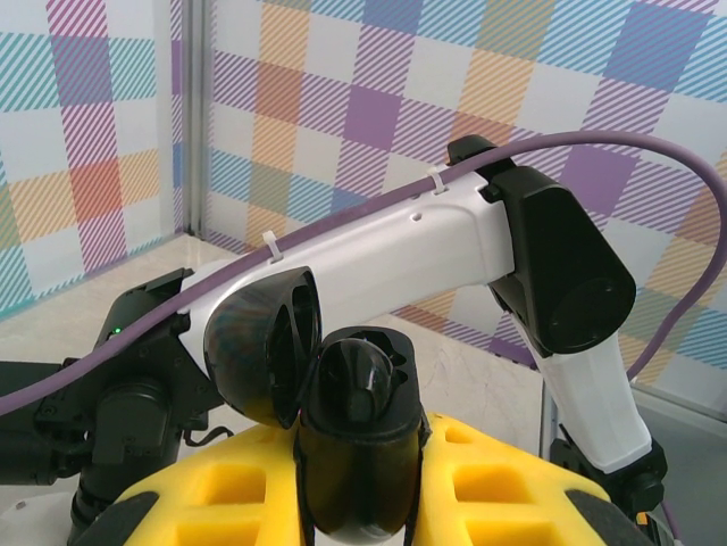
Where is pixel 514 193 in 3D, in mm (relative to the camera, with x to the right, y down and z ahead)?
(74, -38, 211)

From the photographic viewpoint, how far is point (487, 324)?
0.799 m

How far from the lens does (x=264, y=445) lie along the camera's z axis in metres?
0.073

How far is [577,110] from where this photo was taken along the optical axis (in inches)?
24.35

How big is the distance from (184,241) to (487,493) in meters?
0.878

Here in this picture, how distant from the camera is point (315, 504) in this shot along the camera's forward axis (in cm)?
7.2

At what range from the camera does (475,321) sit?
80.7 centimetres

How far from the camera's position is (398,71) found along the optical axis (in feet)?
2.256

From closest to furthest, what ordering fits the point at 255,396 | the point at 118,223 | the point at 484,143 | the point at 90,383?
the point at 255,396 → the point at 90,383 → the point at 484,143 → the point at 118,223

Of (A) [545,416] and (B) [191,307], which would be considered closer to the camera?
(B) [191,307]

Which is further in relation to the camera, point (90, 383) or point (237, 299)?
point (90, 383)

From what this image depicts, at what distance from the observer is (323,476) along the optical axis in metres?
0.068

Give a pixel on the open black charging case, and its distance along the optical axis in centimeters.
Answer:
[358, 398], 6.7 centimeters

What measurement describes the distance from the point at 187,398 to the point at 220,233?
29.74 inches

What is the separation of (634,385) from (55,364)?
31.57 inches

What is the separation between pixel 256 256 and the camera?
24.0cm

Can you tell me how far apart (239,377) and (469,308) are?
767 millimetres

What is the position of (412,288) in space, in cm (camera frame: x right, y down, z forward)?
(3.0, 0.8, 24.4)
